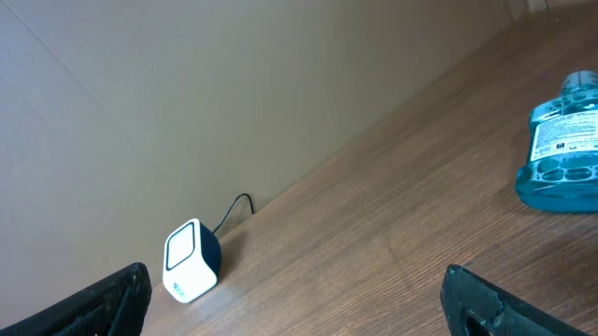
The distance between the lens and the spot at pixel (x=169, y=231) is 25.9 in.
The segment joining the spot at pixel (x=412, y=191) and the spot at pixel (x=159, y=118) has a length of 18.3 in.
Between the spot at pixel (x=412, y=191) and the spot at pixel (x=159, y=118), the greater distance from the camera belongs to the spot at pixel (x=159, y=118).
The camera is separated from the spot at pixel (x=90, y=282) by 26.6 in.
The 3D distance between the spot at pixel (x=206, y=251) and the spot at pixel (x=90, y=282) comes to 14.0 in.
